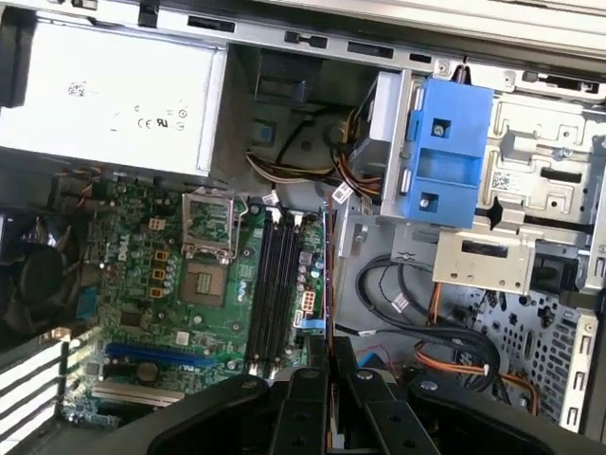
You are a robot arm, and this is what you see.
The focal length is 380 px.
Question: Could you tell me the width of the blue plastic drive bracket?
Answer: 4.2 centimetres

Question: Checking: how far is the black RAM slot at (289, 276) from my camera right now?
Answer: 36.4 centimetres

